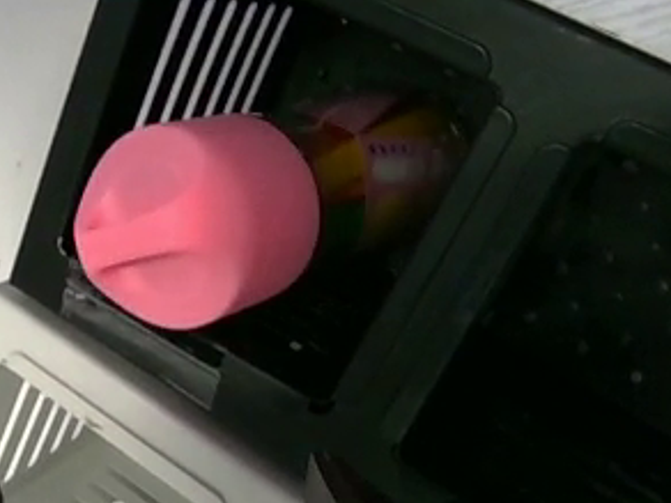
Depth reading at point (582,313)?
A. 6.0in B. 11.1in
B.
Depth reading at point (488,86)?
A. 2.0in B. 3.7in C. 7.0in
C.
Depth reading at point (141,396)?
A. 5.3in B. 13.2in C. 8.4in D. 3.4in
C.
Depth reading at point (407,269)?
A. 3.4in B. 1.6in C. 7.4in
C.
